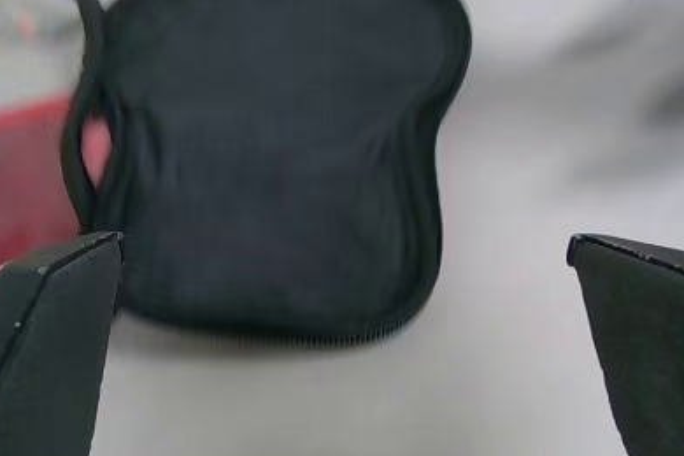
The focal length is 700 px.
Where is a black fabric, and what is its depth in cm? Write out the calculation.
Position in the image: (276, 76)
Edge pixels: (74, 103), (432, 154)
Span in the image = sqrt((432 - 74)^2 + (154 - 103)^2) = 362 px
Physical span: about 13.7 cm
Distance = focal length * physical span / span in the image = 700 * 13.7 / 362 = 26.5 cm
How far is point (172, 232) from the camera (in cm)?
23.4
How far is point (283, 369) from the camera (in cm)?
20.4
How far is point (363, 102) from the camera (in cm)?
27.8
